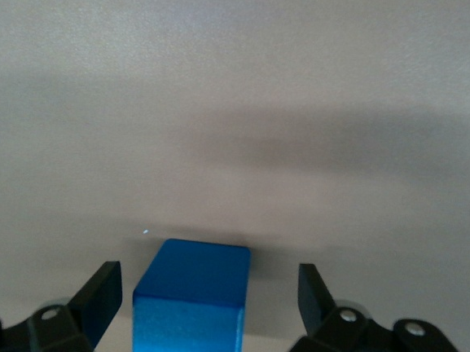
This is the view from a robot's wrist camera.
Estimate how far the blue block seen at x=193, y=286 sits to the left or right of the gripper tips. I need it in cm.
0.7 centimeters left
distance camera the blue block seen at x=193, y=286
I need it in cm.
about 13.9 centimeters
